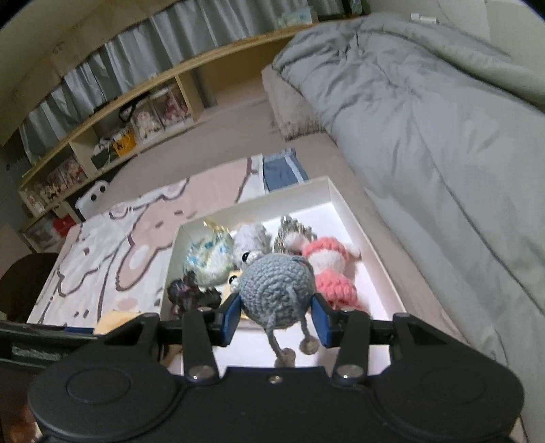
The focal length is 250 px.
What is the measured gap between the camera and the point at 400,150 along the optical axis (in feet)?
1.137

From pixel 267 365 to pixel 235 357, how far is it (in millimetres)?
41

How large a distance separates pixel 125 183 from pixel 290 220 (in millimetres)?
800

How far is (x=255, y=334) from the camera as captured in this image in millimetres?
288

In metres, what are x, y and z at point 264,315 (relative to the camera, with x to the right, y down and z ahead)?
(-0.007, 0.039, 0.122)

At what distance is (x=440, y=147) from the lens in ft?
0.927

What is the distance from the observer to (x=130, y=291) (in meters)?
0.408

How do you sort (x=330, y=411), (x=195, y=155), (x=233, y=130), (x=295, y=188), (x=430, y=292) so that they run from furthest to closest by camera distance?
1. (x=233, y=130)
2. (x=195, y=155)
3. (x=295, y=188)
4. (x=430, y=292)
5. (x=330, y=411)

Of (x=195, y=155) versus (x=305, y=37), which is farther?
(x=195, y=155)

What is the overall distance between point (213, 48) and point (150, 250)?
117.6cm

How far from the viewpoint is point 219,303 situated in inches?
12.10

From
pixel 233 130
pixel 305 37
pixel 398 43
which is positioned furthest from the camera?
pixel 233 130

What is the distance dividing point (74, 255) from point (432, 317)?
835 mm

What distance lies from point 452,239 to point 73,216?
6.005 feet

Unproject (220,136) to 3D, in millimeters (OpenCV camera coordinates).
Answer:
(-215, -369, 872)

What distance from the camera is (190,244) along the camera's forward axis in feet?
1.428

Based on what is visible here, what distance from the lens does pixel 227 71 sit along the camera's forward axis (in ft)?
3.630

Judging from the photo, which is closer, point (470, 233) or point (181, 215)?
point (470, 233)

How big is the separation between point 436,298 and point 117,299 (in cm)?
52.3

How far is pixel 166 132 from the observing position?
107.8cm

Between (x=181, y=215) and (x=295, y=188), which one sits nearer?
(x=295, y=188)

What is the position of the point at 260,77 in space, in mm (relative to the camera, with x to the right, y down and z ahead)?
(-94, -836, 1144)

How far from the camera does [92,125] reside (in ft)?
3.669
